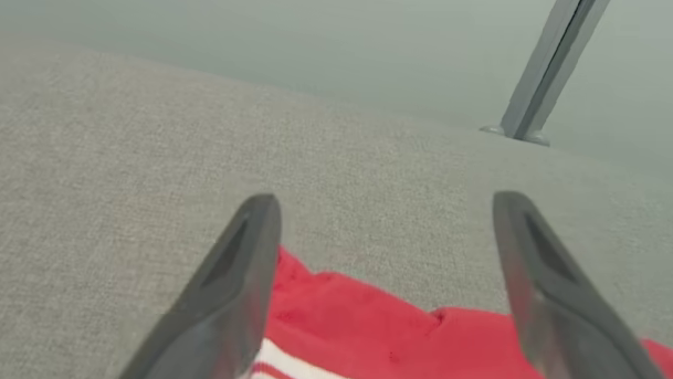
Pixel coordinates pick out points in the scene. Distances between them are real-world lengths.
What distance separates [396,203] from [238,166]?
8.8 cm

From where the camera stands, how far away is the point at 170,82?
1.230 feet

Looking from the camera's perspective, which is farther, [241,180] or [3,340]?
[241,180]

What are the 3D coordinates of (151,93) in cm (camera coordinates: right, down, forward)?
(-11.5, -6.1, 35.3)

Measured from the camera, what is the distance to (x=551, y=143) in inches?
29.55

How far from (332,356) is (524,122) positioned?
635 mm

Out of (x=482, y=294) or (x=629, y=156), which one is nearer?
(x=482, y=294)

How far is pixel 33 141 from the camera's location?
0.928ft

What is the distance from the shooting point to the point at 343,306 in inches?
7.77

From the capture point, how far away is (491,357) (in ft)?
0.649

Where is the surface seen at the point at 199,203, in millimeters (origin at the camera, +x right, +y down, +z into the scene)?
(-63, 6, 265)

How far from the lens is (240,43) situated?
2.194 ft

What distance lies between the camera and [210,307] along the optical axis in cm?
8.1

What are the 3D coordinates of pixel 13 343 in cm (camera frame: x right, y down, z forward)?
(-10.7, 5.1, 19.3)

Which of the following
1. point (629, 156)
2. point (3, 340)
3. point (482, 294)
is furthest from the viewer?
point (629, 156)

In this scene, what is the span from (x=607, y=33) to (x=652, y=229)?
1.355ft

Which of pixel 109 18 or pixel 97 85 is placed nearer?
pixel 97 85

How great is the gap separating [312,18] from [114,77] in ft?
1.102

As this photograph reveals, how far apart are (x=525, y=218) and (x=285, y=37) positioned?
2.001 ft

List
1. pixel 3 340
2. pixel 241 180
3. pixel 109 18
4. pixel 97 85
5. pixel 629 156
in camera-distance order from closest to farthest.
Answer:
pixel 3 340
pixel 241 180
pixel 97 85
pixel 109 18
pixel 629 156

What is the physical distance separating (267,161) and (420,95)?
438 millimetres

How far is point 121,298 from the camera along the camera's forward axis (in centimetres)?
21.5

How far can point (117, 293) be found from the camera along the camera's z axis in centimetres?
21.7
